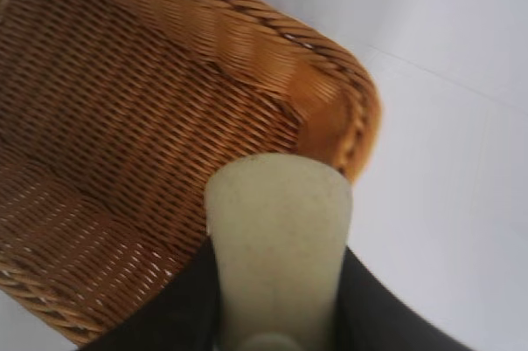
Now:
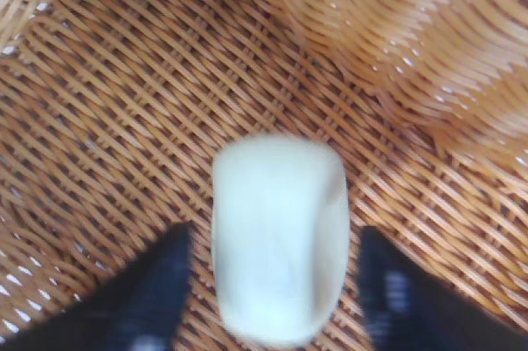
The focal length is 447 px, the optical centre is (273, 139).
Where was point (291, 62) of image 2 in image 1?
[140, 36]
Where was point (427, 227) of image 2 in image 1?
[221, 116]
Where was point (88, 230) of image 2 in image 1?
[38, 141]
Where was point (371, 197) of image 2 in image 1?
[190, 104]
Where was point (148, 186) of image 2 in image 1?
[68, 113]
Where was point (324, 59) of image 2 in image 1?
[157, 32]
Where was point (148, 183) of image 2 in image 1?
[67, 111]
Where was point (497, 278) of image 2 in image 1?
[260, 138]
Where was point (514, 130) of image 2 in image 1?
[236, 55]
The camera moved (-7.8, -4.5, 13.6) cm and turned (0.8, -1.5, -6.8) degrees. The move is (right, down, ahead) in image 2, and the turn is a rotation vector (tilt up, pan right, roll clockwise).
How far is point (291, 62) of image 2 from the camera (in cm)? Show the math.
Same point in image 1: (140, 36)
Lens distortion: small
Without the rotation = (140, 36) rotated by (-0.8, 1.5, 6.8) degrees = (166, 29)
Shift in x = 166 - 291 = -125 px
Pixels from centre = 166 - 273 = -107 px
Depth = (focal length · move right - pixels from centre · move ahead) / shift = (447 · (-7.8) - (-107) · 13.6) / (-125) = (-3486.6 - (-1455.2)) / (-125) = -2031.4 / (-125) = 16.3 cm
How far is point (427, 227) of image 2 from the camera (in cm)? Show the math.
Same point in image 1: (221, 116)
Lens distortion: small
Without the rotation = (221, 116) rotated by (-0.8, 1.5, 6.8) degrees = (236, 117)
Shift in x = 236 - 427 = -191 px
Pixels from centre = 236 - 273 = -37 px
Depth = (focal length · move right - pixels from centre · move ahead) / shift = (447 · (-7.8) - (-37) · 13.6) / (-191) = (-3486.6 - (-503.2)) / (-191) = -2983.4 / (-191) = 15.6 cm
